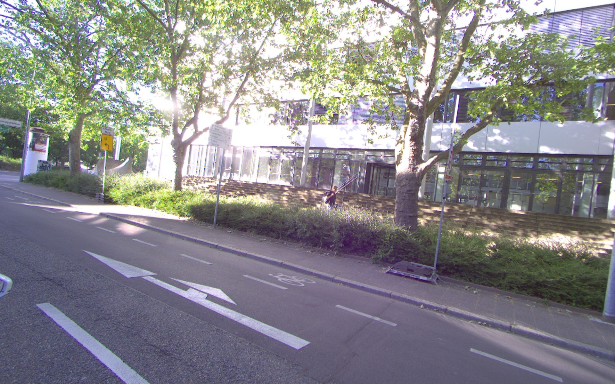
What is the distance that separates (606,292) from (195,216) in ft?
39.6

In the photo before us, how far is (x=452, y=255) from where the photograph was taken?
7.60m

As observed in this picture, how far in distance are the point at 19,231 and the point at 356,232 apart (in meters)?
8.01

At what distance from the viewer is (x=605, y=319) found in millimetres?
5790

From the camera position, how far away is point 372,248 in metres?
8.45

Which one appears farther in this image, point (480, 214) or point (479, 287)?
point (480, 214)

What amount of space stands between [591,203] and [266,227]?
55.0ft

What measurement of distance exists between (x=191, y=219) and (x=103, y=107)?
16444mm

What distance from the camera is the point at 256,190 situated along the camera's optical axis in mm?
20952

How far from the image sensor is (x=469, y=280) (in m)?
7.21

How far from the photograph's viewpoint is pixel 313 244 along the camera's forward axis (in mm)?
9342

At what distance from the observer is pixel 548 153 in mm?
16908

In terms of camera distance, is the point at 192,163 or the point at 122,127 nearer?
the point at 122,127

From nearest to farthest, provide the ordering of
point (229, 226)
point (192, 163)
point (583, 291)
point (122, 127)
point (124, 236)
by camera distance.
point (583, 291) < point (124, 236) < point (229, 226) < point (122, 127) < point (192, 163)

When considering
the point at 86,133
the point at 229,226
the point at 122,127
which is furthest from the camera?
the point at 86,133

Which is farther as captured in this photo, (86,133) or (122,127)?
(86,133)

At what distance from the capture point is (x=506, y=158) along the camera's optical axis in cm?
2206

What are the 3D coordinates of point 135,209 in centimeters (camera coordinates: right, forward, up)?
(-770, 1405, -38)

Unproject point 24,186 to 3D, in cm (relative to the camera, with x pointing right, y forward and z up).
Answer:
(-1778, 1978, 87)

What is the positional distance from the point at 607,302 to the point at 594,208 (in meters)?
14.4

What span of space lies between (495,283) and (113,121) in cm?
2471

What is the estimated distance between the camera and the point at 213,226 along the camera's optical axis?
1163 centimetres

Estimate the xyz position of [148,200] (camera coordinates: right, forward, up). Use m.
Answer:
(-7.04, 13.89, 0.01)
